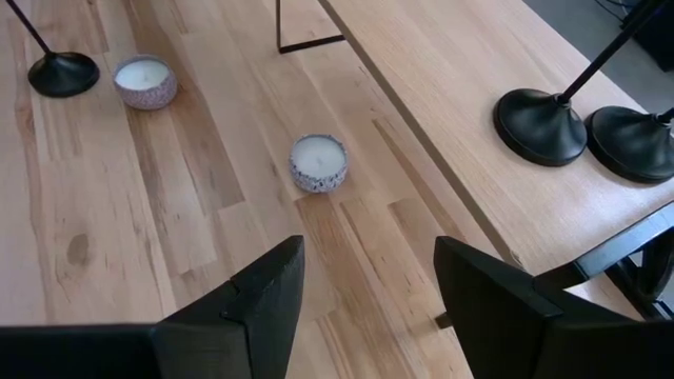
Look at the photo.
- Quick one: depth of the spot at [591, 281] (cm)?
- 35.8 centimetres
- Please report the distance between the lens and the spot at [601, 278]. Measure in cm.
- 36.1 centimetres
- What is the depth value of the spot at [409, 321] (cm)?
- 31.8 centimetres
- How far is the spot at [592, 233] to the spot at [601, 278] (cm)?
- 20.0 centimetres
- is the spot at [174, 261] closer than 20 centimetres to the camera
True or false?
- false
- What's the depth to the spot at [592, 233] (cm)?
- 21.4 centimetres
